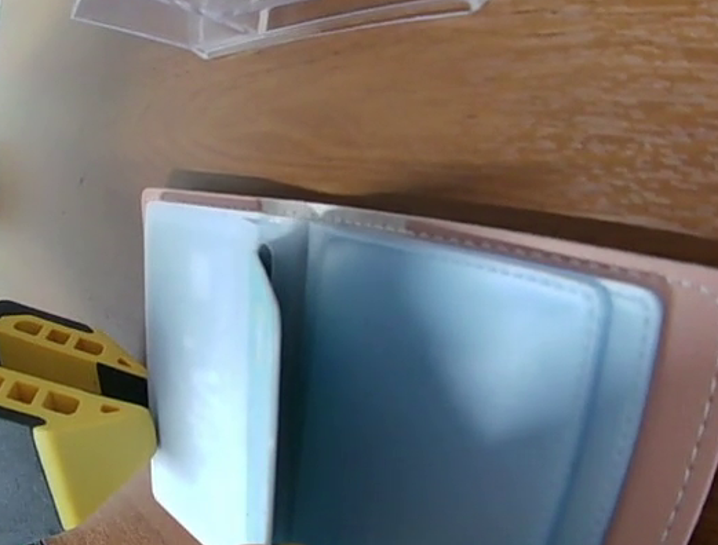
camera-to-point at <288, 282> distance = 4.5 inches
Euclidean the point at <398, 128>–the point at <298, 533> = 3.4 inches
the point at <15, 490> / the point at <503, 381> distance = 5.2 inches
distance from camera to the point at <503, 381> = 3.3 inches
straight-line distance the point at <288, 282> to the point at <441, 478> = 1.9 inches
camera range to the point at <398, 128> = 4.1 inches
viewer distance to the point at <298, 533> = 4.7 inches
